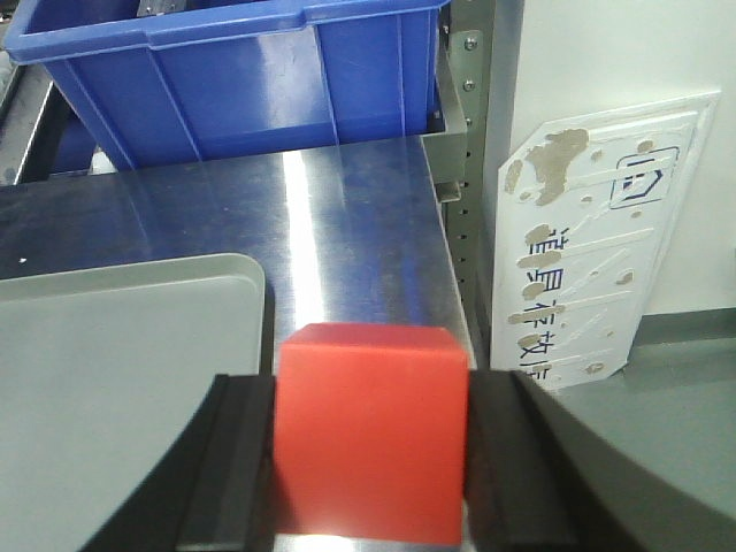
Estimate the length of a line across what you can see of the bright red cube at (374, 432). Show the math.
Physical size ~ 3.2 cm
Opposite edges: (274, 428), (465, 437)
Size in pixels = sqrt((465 - 274)**2 + (437 - 428)**2) = 191 px
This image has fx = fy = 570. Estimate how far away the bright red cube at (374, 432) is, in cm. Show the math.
Distance = focal length * physical size / size in pixels = 570 * 3.2 / 191 = 9.5 cm
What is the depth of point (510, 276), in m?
0.939
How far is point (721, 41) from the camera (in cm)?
72.6
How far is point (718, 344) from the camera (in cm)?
120.6
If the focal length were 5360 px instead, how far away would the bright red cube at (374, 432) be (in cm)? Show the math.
Distance = focal length * physical size / size in pixels = 5360 * 3.2 / 191 = 89.8 cm
